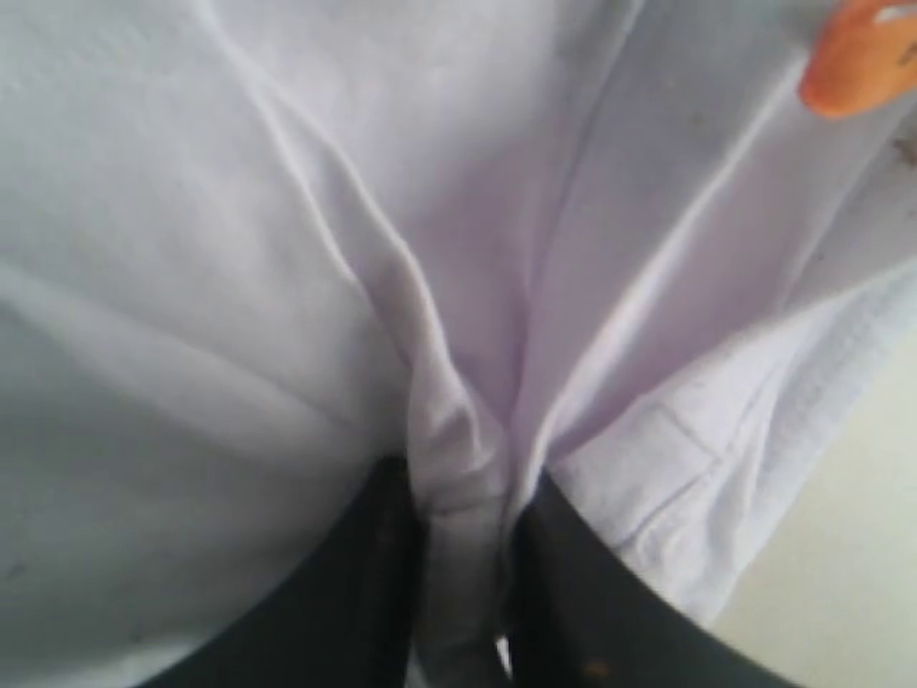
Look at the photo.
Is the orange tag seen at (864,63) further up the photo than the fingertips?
yes
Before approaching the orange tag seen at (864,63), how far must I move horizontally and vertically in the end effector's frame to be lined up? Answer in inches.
2.4 in right / 2.8 in up
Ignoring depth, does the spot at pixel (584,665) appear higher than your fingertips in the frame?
no
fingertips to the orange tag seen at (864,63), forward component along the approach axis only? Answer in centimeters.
1.6 cm
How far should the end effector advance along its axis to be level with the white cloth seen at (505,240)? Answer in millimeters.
12 mm
